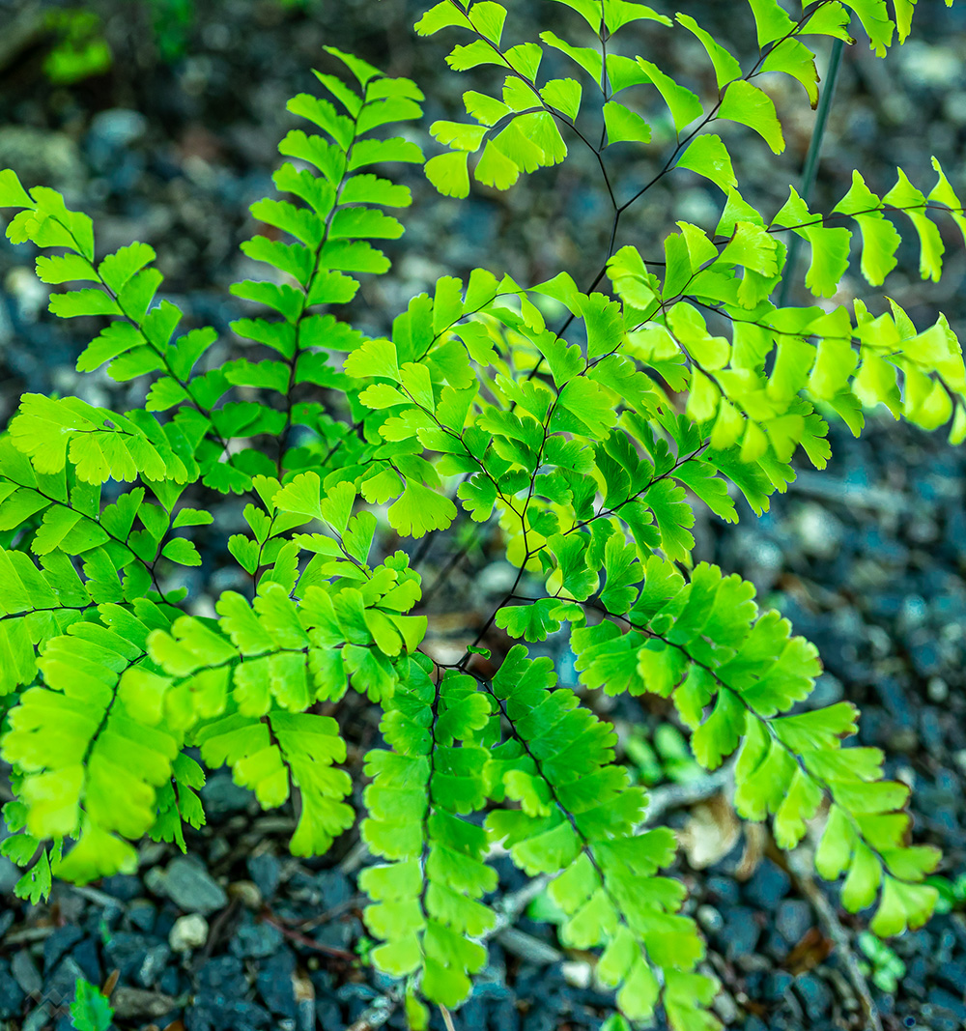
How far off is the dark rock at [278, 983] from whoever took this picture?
Along the camera's viewing axis, the dark rock at [278, 983] is 15.0 inches out.
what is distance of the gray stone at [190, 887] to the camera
Seen from the camera, the gray stone at [190, 887] lies at a depth of 15.6 inches.
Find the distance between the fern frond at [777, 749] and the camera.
The camera is separated from the fern frond at [777, 749] by 12.1 inches.
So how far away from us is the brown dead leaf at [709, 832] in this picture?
The range from the camera to the brown dead leaf at [709, 832] is 17.1 inches.
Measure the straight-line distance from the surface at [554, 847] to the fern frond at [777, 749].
The direct distance between the surface at [554, 847] and the fern frond at [777, 749] works out to 2.3 inches.
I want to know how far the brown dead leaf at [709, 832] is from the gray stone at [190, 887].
As the crow flies, the brown dead leaf at [709, 832] to the gray stone at [190, 887] is 6.7 inches.
